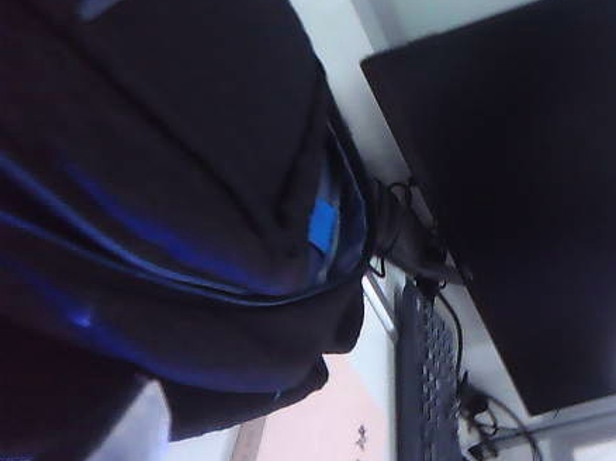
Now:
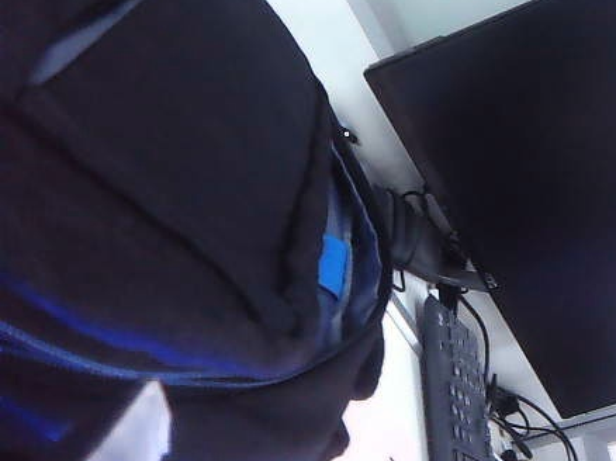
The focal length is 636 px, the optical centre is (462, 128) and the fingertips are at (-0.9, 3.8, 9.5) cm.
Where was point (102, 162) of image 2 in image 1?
[136, 87]
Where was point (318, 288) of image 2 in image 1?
[308, 241]
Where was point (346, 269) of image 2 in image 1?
[334, 230]
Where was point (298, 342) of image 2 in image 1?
[294, 260]
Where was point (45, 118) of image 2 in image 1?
[91, 45]
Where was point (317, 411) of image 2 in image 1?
[302, 339]
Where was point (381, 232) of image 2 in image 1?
[369, 200]
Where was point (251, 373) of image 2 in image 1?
[250, 281]
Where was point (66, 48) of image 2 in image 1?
out of view
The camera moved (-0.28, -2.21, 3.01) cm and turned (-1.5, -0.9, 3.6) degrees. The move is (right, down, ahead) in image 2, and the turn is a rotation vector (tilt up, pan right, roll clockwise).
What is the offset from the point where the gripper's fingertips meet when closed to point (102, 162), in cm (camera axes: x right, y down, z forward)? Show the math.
In image 1: (136, 87)
Lens distortion: small
Without the rotation = (136, 87) rotated by (1.5, 0.9, -3.6) degrees = (146, 91)
Disparity in y = 91 - 162 = -71 px
Pixels from centre = 91 - 128 = -37 px
Depth = (focal length * move down - pixels from centre * move ahead) / disparity = (636 * (-2.21) - (-37) * 3.01) / (-71) = (-1405.56 - (-111.37)) / (-71) = -1294.19 / (-71) = 18.2 cm
Right of the camera = (x - centre x) * depth / focal length = (102 - 462) * 18.2 / 636 = -10.3 cm
Down from the camera = (y - centre y) * depth / focal length = (162 - 128) * 18.2 / 636 = 1.0 cm
Offset = (right, down, depth) - fingertips = (-10.3, 1.0, 18.2) - (-0.9, 3.8, 9.5) = (-9.4, -2.8, 8.7) cm
If I closed now, would that point be between the fingertips? no
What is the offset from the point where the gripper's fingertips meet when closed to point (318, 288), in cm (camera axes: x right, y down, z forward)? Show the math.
In image 1: (308, 241)
Lens distortion: small
Without the rotation = (308, 241) rotated by (1.5, 0.9, -3.6) degrees = (326, 233)
Disparity in y = 233 - 288 = -55 px
Pixels from centre = 233 - 128 = 105 px
Depth = (focal length * move down - pixels from centre * move ahead) / disparity = (636 * (-2.21) - 105 * 3.01) / (-55) = (-1405.56 - 316.05) / (-55) = -1721.61 / (-55) = 31.3 cm
Right of the camera = (x - centre x) * depth / focal length = (318 - 462) * 31.3 / 636 = -7.1 cm
Down from the camera = (y - centre y) * depth / focal length = (288 - 128) * 31.3 / 636 = 7.9 cm
Offset = (right, down, depth) - fingertips = (-7.1, 7.9, 31.3) - (-0.9, 3.8, 9.5) = (-6.2, 4.1, 21.8) cm
If I closed now, would that point be between the fingertips? no
